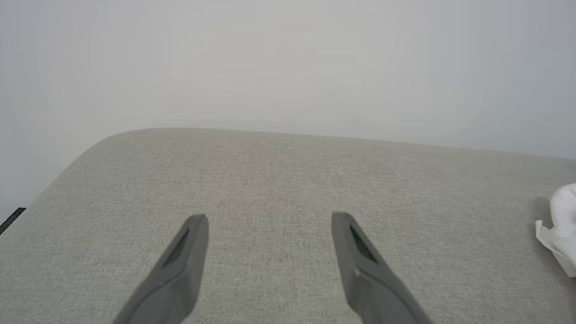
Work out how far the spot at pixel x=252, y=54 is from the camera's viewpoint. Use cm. 53.0 cm or so.
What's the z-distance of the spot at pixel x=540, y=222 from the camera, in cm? Roughly 28.5 cm from the viewpoint.
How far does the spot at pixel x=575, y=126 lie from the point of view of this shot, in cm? Close to 64.0 cm.
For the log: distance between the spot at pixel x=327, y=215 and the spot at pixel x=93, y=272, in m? Close to 0.200 m.
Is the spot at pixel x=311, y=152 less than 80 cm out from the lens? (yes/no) Yes
